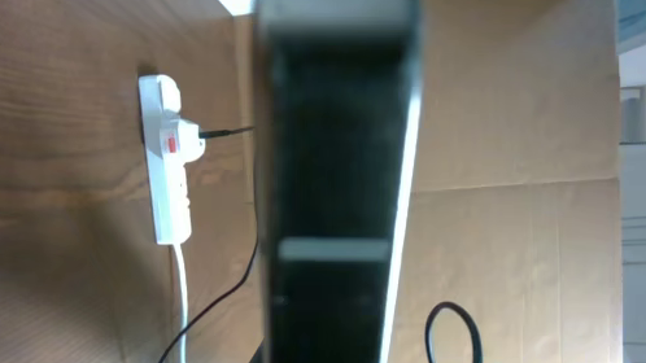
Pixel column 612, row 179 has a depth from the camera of thirty-four inches.
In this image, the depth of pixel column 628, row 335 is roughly one hundred twenty-five inches.
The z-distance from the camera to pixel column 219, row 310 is twenty-nine inches.
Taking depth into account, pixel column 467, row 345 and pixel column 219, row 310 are twenty-one inches apart.
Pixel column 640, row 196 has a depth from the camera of one hundred twenty-three inches.
